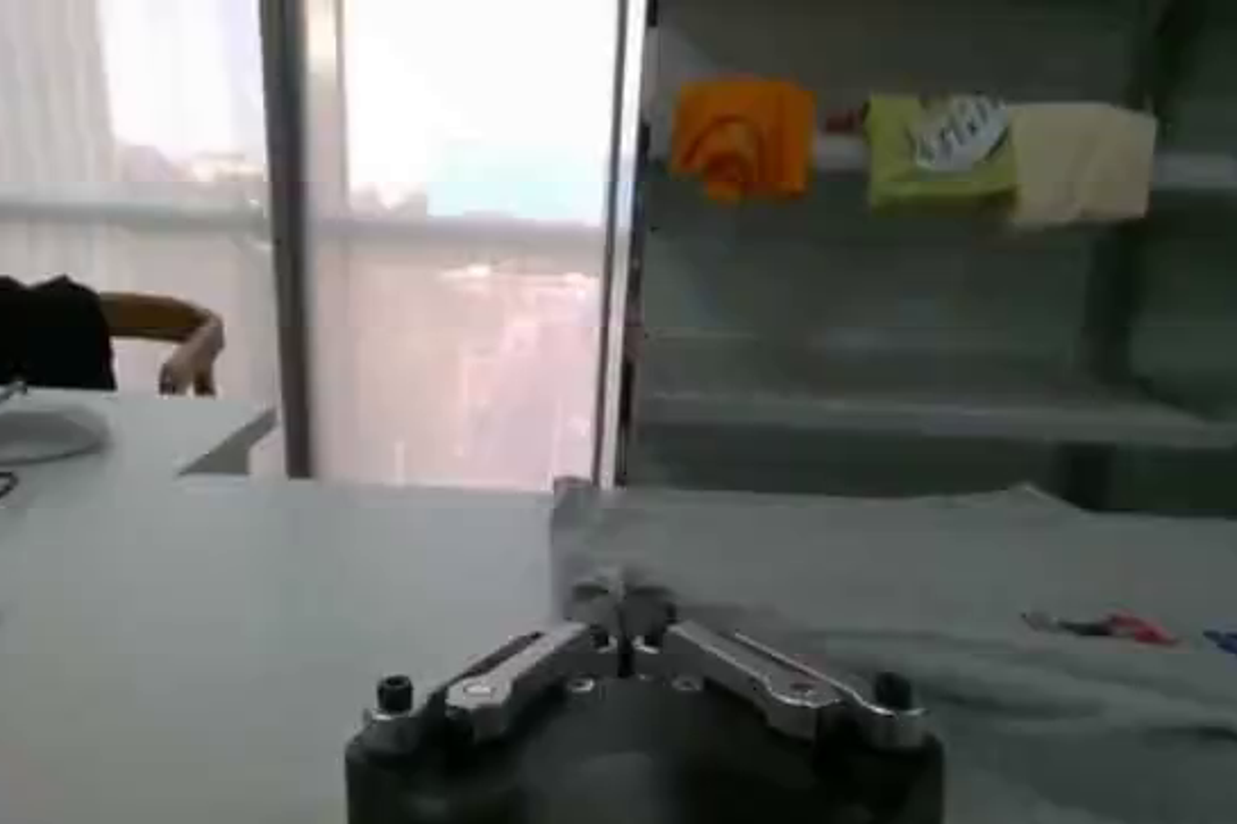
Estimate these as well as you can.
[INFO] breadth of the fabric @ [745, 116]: 17.7 centimeters
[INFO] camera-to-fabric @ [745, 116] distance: 95.8 centimeters
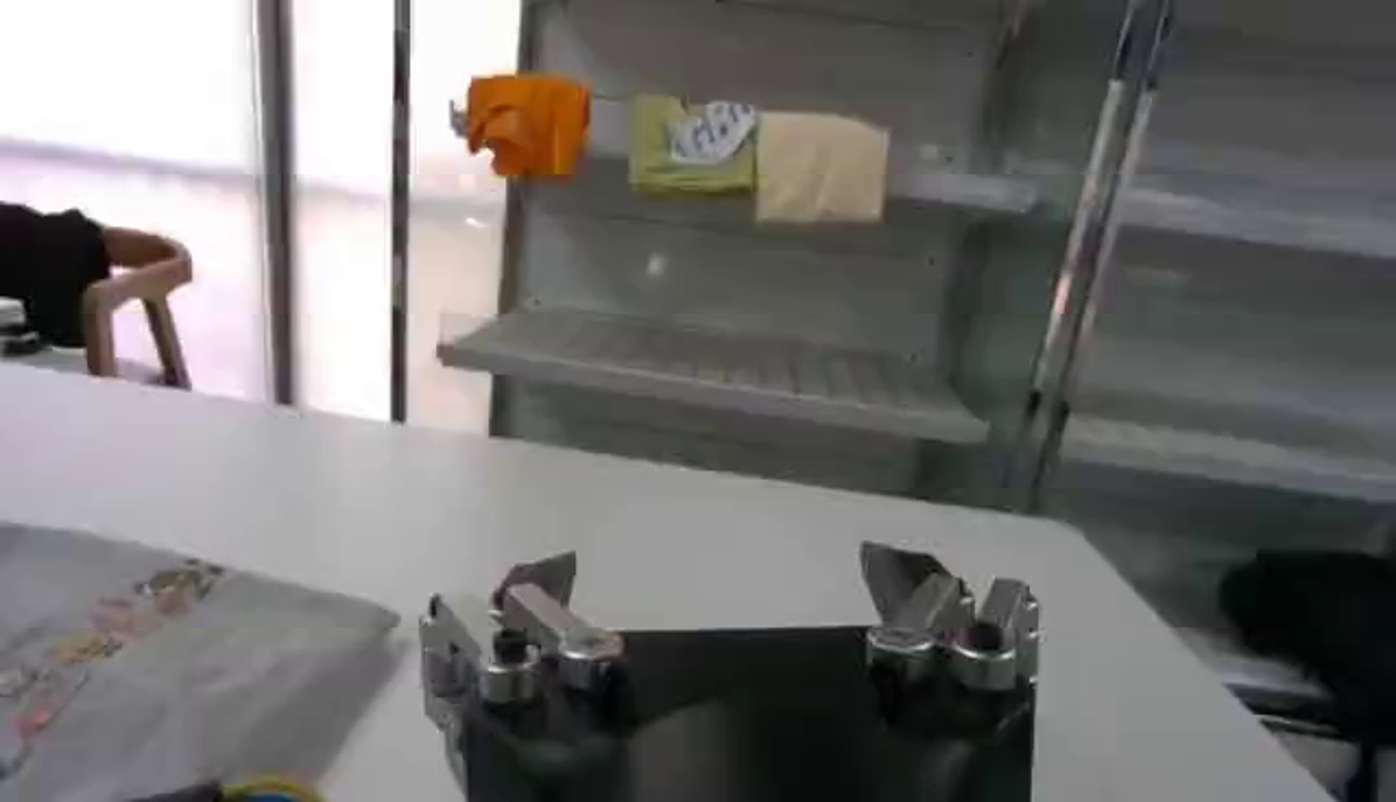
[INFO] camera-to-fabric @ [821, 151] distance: 105.4 centimeters
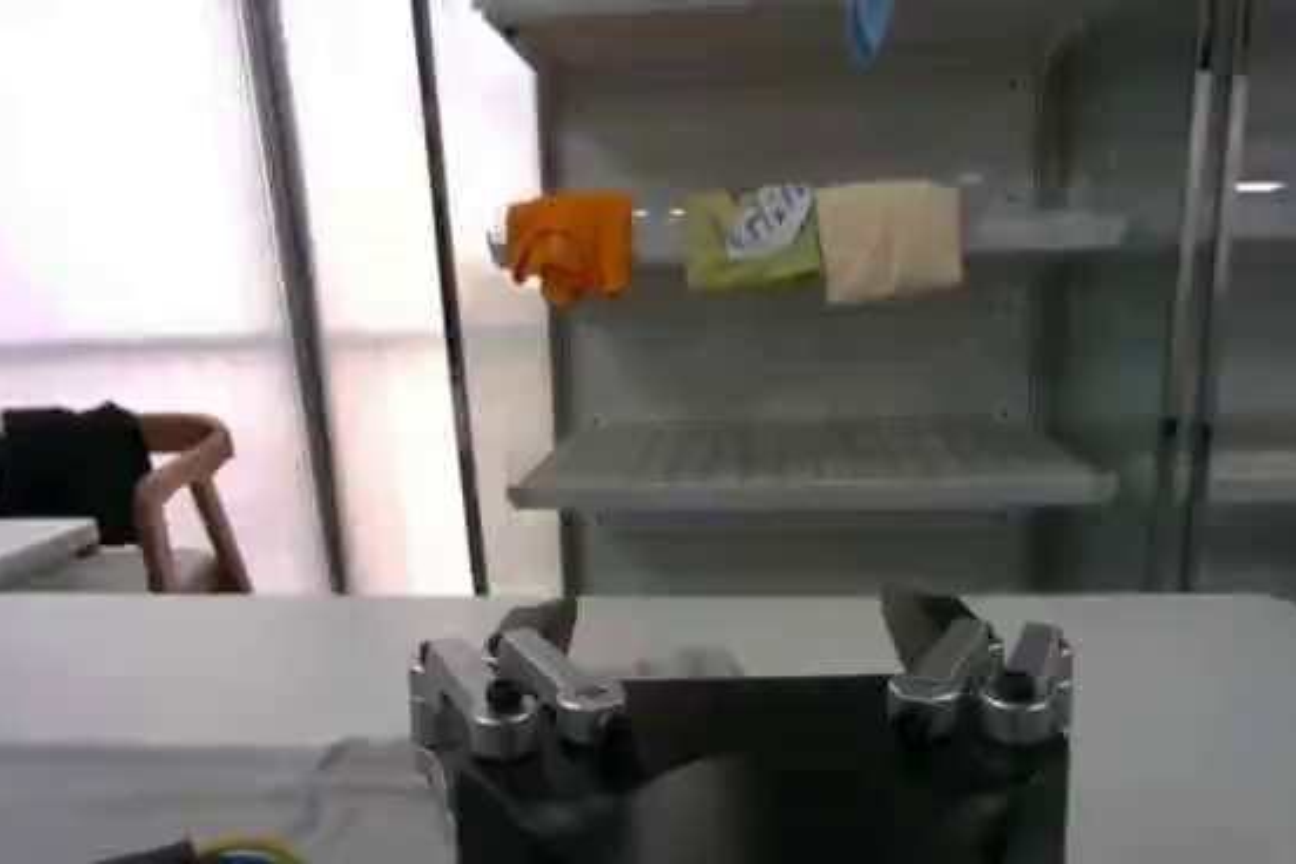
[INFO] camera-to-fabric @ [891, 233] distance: 106.1 centimeters
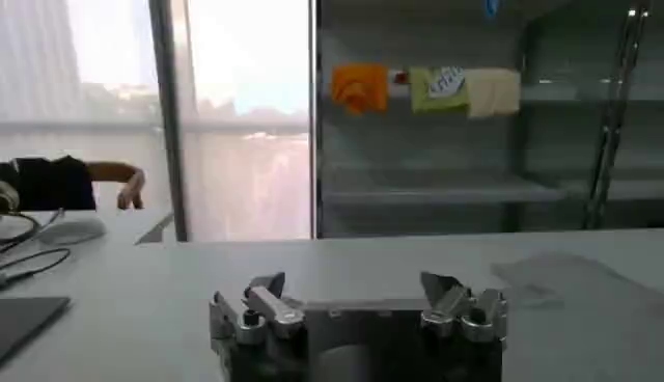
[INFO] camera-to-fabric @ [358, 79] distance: 108.1 centimeters
